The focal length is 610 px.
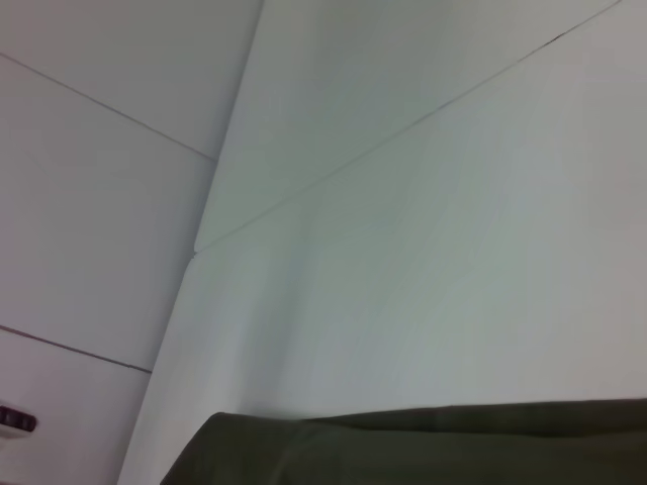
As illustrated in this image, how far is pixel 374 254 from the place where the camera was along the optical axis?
1.790 ft

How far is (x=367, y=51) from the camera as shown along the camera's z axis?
74.2 centimetres

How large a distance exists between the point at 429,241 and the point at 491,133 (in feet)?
0.314

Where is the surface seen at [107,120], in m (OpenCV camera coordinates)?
(-0.377, -0.210, 1.048)

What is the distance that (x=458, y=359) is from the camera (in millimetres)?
407

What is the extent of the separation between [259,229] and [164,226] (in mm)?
317

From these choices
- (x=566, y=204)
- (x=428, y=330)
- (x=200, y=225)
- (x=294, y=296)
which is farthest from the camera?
(x=200, y=225)

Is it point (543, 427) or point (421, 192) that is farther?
point (421, 192)

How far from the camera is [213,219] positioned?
1.003 m

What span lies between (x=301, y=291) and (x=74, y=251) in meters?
0.505

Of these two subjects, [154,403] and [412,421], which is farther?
[154,403]

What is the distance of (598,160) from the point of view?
37.6 cm

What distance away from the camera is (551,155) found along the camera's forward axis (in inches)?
16.19

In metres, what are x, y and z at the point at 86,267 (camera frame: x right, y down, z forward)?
(-0.386, 0.037, 0.979)

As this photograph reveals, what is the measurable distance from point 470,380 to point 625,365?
4.08 inches

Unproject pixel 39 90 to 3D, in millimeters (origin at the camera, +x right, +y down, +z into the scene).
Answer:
(-467, -248, 996)

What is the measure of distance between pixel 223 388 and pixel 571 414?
46.9 centimetres

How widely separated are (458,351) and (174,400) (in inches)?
20.98

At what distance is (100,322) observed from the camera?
38.32 inches

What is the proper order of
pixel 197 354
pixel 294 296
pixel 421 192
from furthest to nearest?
pixel 197 354, pixel 294 296, pixel 421 192

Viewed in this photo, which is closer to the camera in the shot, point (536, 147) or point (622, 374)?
point (622, 374)

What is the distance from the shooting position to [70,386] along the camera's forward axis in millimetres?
932

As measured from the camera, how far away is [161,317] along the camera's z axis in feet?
3.364
